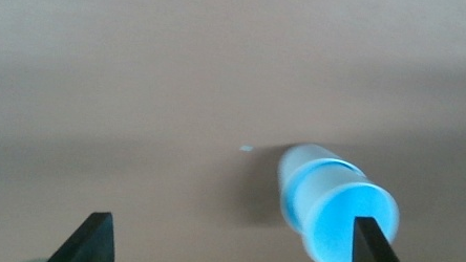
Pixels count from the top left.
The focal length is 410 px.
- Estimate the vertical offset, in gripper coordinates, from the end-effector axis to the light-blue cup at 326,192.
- 28 mm down.
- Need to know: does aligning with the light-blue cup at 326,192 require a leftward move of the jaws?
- No.
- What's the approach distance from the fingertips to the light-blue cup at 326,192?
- 130 mm.
